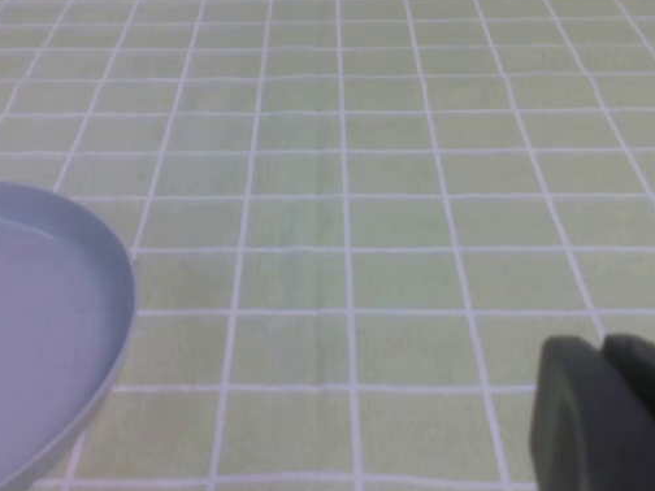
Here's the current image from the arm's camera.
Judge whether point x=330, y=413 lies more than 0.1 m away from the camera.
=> Yes.
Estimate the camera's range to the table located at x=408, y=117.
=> 0.44 m.
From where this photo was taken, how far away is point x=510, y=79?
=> 0.47 m.
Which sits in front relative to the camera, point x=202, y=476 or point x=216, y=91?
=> Point x=202, y=476.
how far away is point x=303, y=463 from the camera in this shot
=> 0.27 m.
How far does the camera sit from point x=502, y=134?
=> 0.43 m.
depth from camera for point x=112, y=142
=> 0.42 m.
